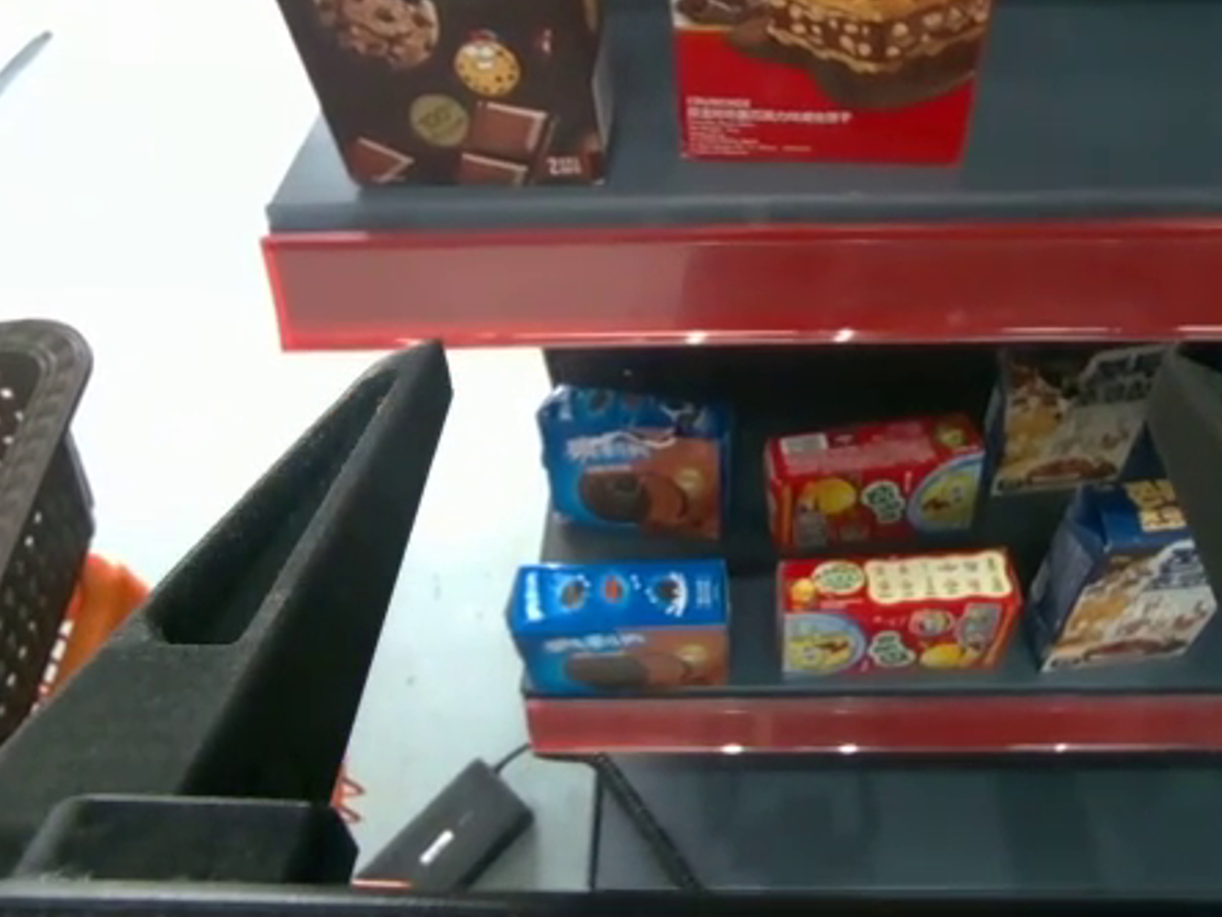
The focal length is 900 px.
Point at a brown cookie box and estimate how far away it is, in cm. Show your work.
Location: (441, 12)
Edge pixels: (301, 56), (604, 56)
Apparent span = 604 - 301 = 303 px
Real span ≈ 9.1 cm
Depth = focal length * real span / apparent span = 900 * 9.1 / 303 = 27.0 cm
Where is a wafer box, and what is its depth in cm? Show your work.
Location: (827, 12)
Edge pixels: (678, 45), (983, 45)
Apparent span = 983 - 678 = 305 px
Real span ≈ 9.3 cm
Depth = focal length * real span / apparent span = 900 * 9.3 / 305 = 27.4 cm
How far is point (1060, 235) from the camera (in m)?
0.293
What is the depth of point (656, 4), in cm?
36.9
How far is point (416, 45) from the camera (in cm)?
26.4
